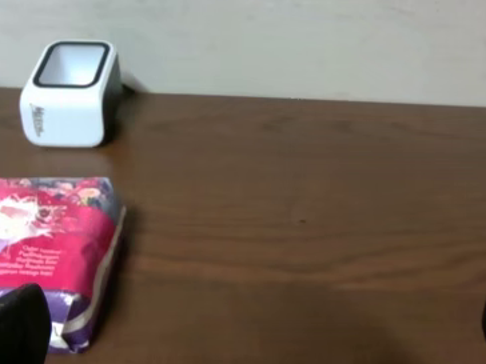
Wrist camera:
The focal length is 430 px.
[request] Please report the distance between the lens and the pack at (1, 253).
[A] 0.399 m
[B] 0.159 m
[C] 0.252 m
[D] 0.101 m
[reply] [C]
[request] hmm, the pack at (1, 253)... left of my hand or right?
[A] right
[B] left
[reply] [B]
